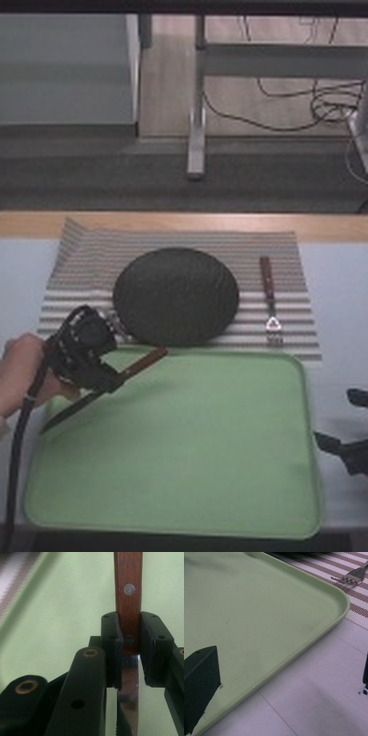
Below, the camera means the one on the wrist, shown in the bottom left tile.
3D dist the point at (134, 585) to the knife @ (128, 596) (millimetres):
6
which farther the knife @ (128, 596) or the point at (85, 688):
knife @ (128, 596)
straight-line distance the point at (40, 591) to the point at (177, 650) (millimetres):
118
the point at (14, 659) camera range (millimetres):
155
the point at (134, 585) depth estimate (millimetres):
91
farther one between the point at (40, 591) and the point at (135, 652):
point at (40, 591)
